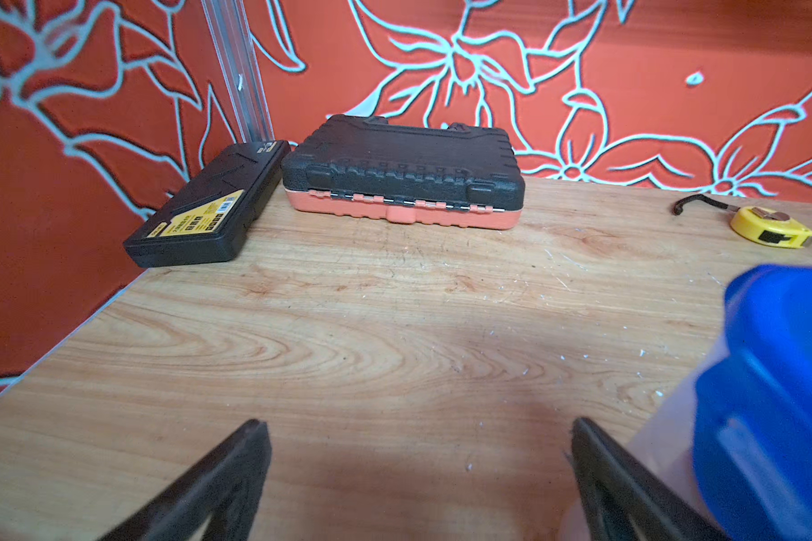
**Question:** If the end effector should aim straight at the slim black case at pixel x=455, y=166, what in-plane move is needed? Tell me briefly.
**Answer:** Translate 4 centimetres right and 3 centimetres up.

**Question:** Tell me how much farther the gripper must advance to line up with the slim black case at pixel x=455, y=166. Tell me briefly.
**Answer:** Something like 28 centimetres.

